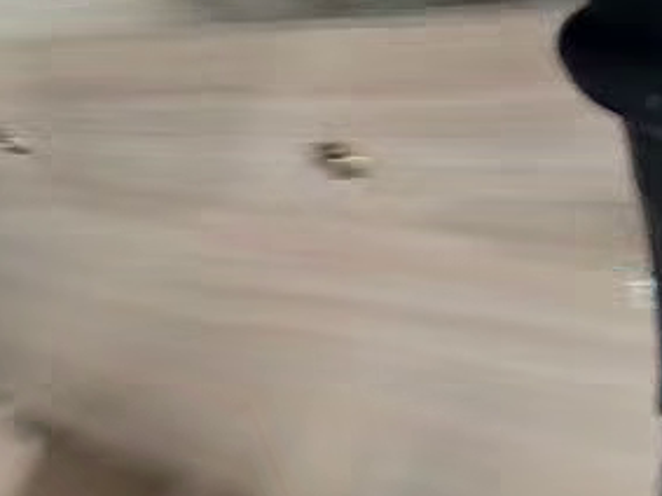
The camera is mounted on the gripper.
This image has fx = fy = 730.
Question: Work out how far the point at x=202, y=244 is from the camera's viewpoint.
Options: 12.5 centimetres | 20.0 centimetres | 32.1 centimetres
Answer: 20.0 centimetres

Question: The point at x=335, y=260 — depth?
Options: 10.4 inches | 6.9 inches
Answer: 6.9 inches

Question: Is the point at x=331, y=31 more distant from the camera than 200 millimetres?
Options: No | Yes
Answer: No

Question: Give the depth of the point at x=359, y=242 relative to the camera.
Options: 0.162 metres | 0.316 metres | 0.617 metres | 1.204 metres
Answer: 0.162 metres

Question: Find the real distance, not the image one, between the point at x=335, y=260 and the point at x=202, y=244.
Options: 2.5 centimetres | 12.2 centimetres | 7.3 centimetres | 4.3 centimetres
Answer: 4.3 centimetres

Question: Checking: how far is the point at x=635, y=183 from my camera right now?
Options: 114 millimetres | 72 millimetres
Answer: 72 millimetres

